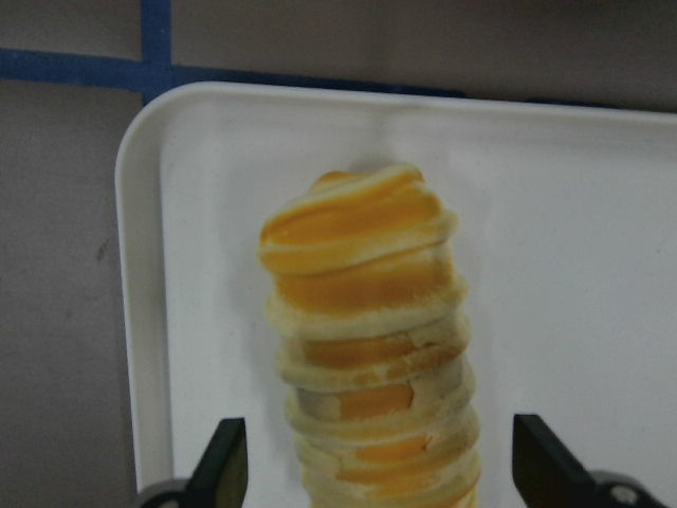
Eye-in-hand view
Operator: Guess how far point column 502, row 72 is from the lens.
Robot: 16.4 cm
Operator: what depth is point column 479, row 48 at
Robot: 16.2 cm
Operator: What is the distance between the camera and point column 243, row 200?
Robot: 17.7 cm
Operator: Looking at this photo, what's the depth of point column 3, row 320?
Robot: 19.8 cm
Operator: Which lies at the greater depth: point column 623, row 381 or point column 443, row 76?
Robot: Point column 623, row 381
Operator: How far from point column 243, row 200 is point column 479, row 48?
Robot: 9.5 cm
Operator: What distance separates point column 3, row 320 from point column 623, row 381?
Robot: 24.8 cm
